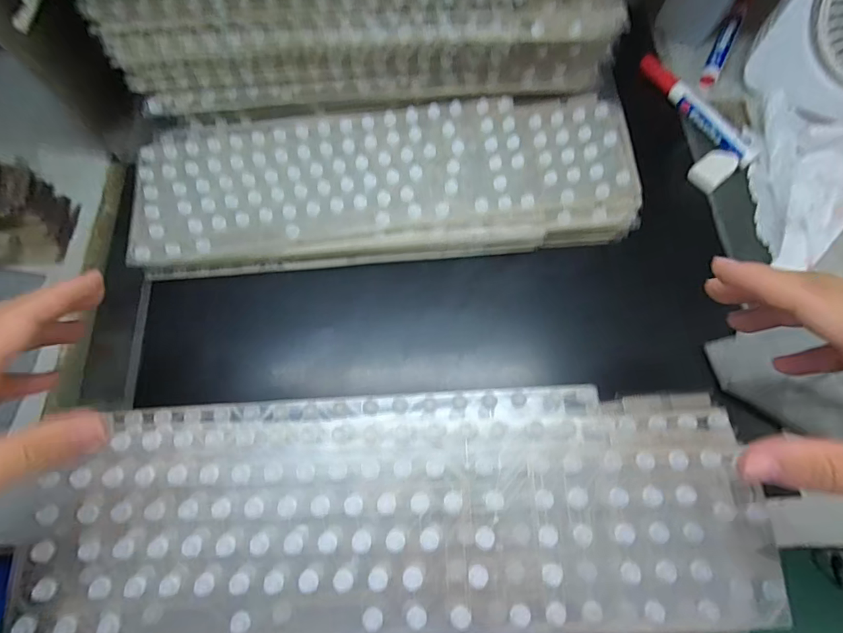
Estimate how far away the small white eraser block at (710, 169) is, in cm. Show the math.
Opposite edges: (694, 186), (732, 152)
True span ≈ 4.4 cm
Span in the image = √((732 - 694)² + (186 - 152)²) = 51 px
Focal length ≈ 450 px
Distance = focal length × true span / span in the image = 450 × 4.4 / 51 = 38.8 cm
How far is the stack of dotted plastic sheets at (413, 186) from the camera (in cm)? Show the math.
Opposite edges: (135, 202), (635, 164)
True span ≈ 42.5 cm
Span in the image = √((635 - 135)² + (202 - 164)²) = 501 px
Distance = focal length × true span / span in the image = 450 × 42.5 / 501 = 38.2 cm
